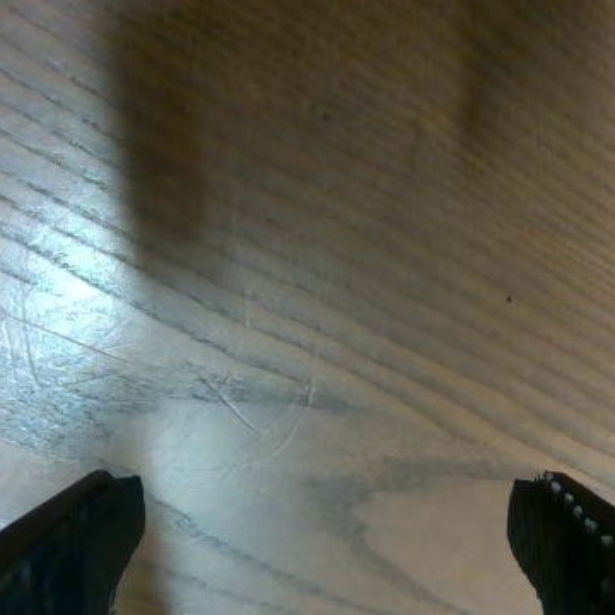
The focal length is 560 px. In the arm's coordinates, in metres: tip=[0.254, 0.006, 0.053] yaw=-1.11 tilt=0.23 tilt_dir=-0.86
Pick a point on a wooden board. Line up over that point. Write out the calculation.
Wooden board: pixel (332, 258)
Going straight down, the gripper lands at: (274, 338)
Offset right in the image ≈ 0.016 m
Offset up in the image ≈ 0.022 m
Image right, in the arm's axes = (cos(yaw), sin(yaw)) = (cos(-1.11), sin(-1.11)) = (0.445, -0.896)
Image up, in the arm's axes = (-sin(yaw), cos(yaw)) = (0.896, 0.445)
Move = offset right × image right + offset up × image up = 0.016 × (0.445, -0.896) + 0.022 × (0.896, 0.445) = (0.027, -0.005) m
New position = tip + move = (0.254, 0.006) + (0.027, -0.005) = (0.281, 0.001) m
Length of the move = √(0.027² + (-0.005)²) = 0.027 m
Lined up already (within 0.02 m)? 0.027 ≥ 0.02, so no
